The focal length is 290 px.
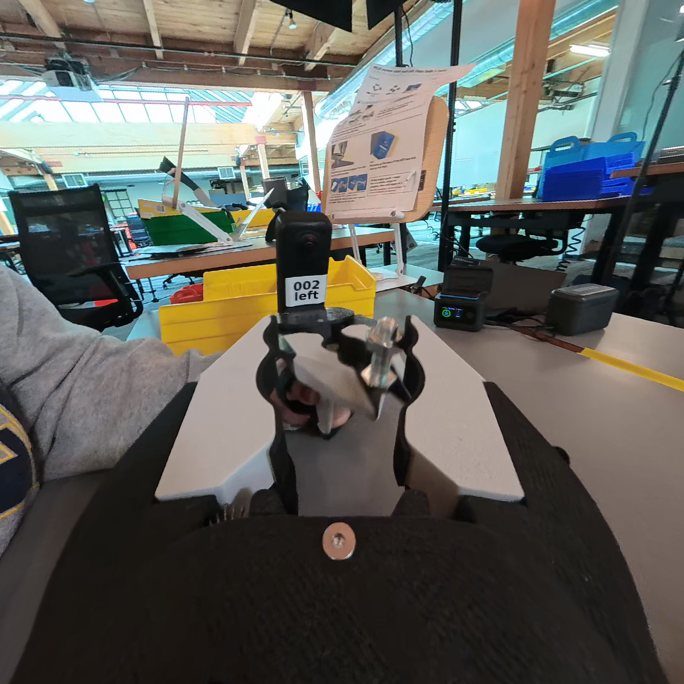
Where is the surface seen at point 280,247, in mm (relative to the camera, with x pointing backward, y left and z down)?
(-231, 49, -76)

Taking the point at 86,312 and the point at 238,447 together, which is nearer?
the point at 238,447

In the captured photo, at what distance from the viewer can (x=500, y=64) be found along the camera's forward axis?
3.885 m

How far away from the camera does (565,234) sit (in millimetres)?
2082

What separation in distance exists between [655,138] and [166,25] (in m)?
5.977

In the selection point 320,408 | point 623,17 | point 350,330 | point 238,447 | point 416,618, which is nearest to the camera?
point 416,618

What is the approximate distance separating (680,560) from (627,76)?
13.851 feet

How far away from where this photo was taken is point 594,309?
0.393 meters

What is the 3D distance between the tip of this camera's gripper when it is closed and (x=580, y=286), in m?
0.438

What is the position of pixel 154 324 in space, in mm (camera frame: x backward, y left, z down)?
(-617, 403, -38)

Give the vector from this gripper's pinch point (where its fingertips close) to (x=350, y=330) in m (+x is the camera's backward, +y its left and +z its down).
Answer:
(-0.061, -0.006, 0.004)

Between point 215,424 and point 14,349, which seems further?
point 14,349

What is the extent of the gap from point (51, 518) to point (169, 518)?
274 millimetres

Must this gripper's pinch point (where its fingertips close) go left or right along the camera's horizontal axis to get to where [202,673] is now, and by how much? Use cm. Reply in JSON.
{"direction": "left", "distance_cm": 1.8}

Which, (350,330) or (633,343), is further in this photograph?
(633,343)

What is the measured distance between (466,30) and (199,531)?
220.01 inches

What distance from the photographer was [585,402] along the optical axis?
0.946ft

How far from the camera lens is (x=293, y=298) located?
26.2 centimetres

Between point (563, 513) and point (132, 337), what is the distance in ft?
2.210

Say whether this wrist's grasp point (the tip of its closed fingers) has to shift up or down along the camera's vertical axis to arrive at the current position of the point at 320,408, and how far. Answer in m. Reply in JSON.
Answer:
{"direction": "down", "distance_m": 0.056}

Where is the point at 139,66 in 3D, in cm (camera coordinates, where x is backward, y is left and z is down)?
(-436.9, 307.8, -420.1)

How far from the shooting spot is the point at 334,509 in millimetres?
211

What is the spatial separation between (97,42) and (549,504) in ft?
20.253

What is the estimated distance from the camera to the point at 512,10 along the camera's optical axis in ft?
10.448

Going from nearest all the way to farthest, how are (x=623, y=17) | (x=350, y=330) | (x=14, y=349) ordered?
(x=350, y=330) → (x=14, y=349) → (x=623, y=17)

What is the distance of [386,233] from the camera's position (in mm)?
901

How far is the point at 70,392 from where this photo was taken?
0.264 m
